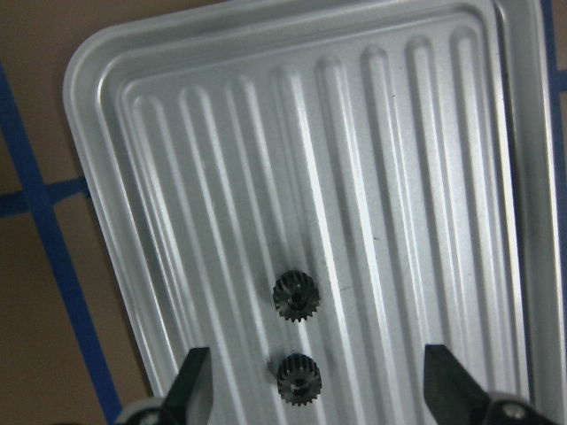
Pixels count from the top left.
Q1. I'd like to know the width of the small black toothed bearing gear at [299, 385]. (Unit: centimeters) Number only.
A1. 2.1

